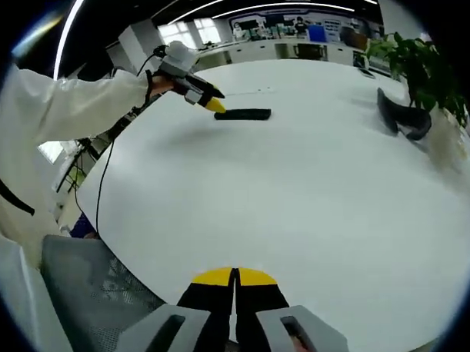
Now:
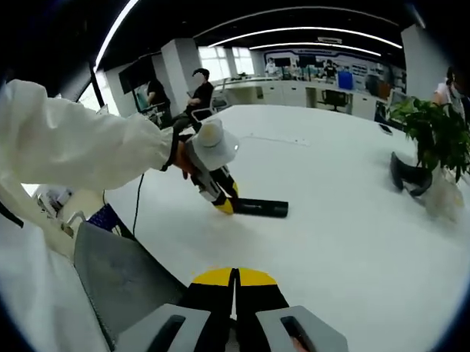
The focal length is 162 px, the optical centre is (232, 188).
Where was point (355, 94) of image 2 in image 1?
[328, 45]
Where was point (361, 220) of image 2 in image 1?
[352, 173]
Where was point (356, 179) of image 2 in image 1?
[338, 122]
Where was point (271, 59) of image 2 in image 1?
[237, 24]
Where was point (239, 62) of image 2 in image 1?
[203, 33]
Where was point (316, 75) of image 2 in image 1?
[286, 33]
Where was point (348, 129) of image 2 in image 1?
[323, 73]
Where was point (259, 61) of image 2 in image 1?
[225, 29]
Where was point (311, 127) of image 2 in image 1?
[279, 75]
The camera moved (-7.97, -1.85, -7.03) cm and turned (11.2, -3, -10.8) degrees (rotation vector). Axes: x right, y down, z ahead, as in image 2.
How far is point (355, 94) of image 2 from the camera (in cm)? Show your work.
Same point in image 1: (328, 45)
Lens distortion: too large to triangulate
Estimated depth ≈ 154.6 cm
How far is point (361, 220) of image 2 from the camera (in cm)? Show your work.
Same point in image 1: (352, 173)
Lens distortion: too large to triangulate
Estimated depth ≈ 27.0 cm
